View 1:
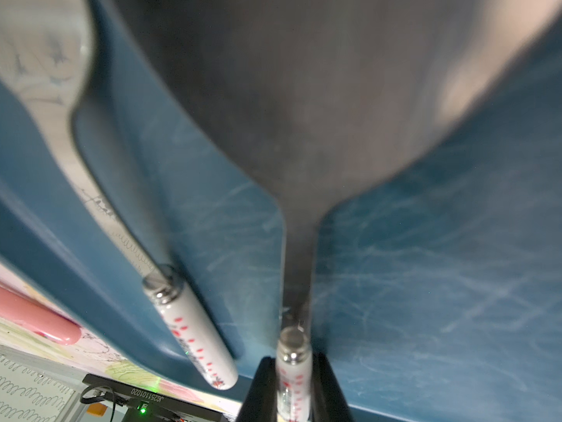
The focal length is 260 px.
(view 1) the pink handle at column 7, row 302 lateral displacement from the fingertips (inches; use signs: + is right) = -6.4
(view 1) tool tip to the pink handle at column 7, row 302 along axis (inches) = 2.0
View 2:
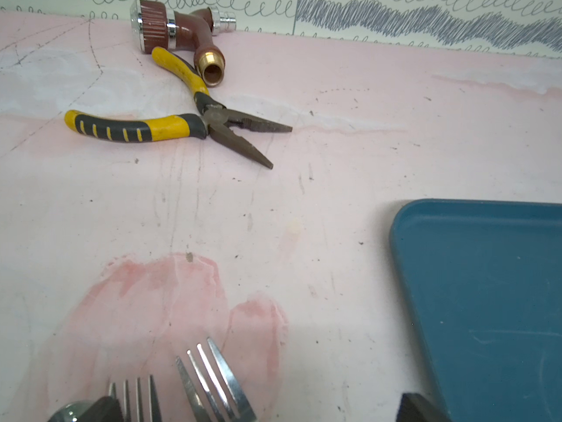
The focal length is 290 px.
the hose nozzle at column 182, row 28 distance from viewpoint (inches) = 10.6
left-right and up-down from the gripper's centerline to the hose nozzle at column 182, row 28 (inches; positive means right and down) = [-2.8, -5.3]
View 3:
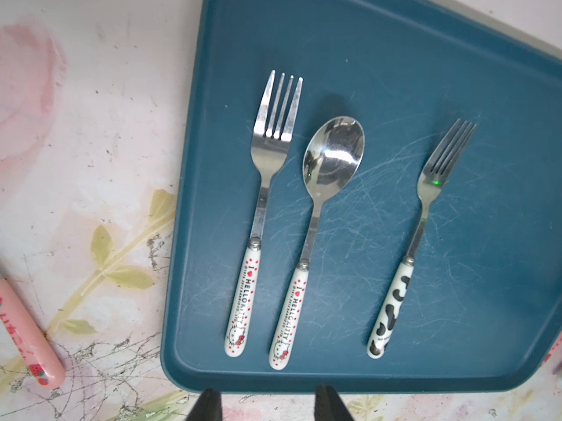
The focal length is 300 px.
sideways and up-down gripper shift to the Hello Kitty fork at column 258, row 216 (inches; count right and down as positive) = [-0.3, -0.5]
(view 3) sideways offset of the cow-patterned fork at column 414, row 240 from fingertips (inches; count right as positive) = 4.4
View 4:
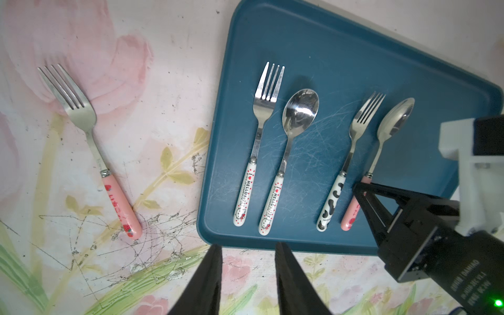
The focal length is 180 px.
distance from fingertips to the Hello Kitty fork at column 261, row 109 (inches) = 5.3
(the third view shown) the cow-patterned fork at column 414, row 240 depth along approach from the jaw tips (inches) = 5.4
